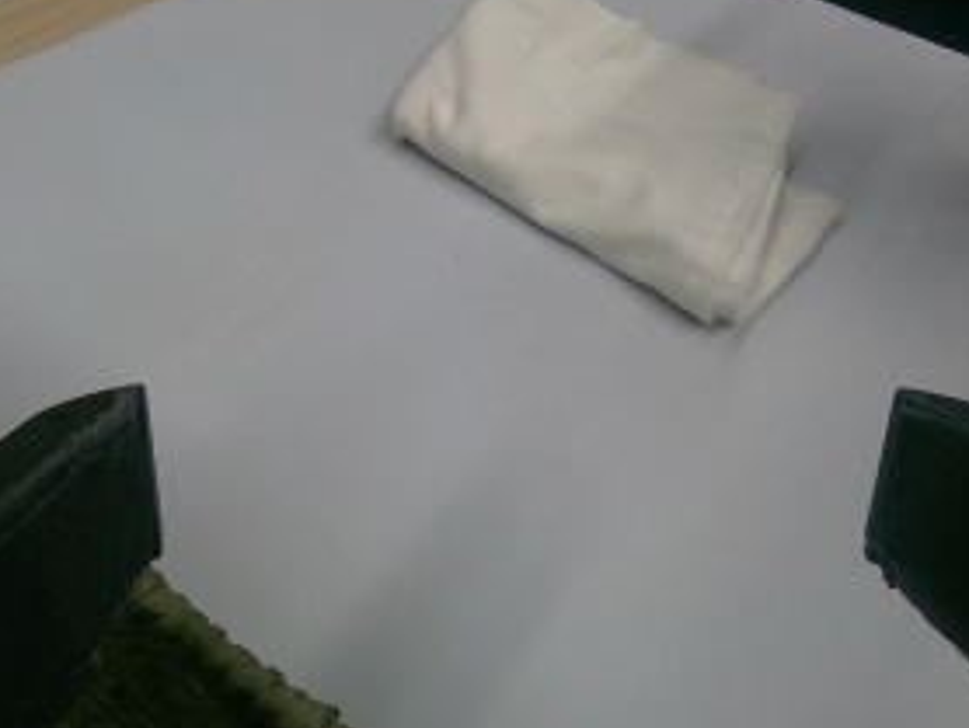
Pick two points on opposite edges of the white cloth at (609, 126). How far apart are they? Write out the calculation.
Real span ≈ 19.9 cm
Edges: (451, 35), (813, 245)
Apparent span = sqrt((813 - 451)^2 + (245 - 35)^2) = 419 px
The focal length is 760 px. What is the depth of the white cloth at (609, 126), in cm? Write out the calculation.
Depth = focal length * real span / apparent span = 760 * 19.9 / 419 = 36.1 cm
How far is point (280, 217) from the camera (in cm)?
32.9
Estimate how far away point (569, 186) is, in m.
0.333
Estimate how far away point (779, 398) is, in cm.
29.9
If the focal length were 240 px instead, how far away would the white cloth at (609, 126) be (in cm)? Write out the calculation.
Depth = focal length * real span / apparent span = 240 * 19.9 / 419 = 11.4 cm
